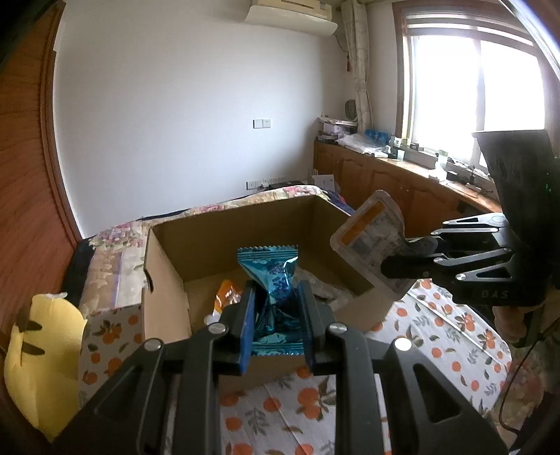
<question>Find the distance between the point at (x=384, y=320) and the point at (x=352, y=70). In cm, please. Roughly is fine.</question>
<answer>235 cm.</answer>
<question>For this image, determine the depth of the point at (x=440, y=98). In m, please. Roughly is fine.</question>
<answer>1.17 m.</answer>
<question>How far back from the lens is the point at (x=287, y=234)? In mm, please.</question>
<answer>415 mm.</answer>
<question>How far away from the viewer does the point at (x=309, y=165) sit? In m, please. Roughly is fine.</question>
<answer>2.26 m.</answer>
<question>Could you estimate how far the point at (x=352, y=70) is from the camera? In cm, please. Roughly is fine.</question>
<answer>167 cm.</answer>
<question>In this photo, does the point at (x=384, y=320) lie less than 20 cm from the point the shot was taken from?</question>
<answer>No.</answer>
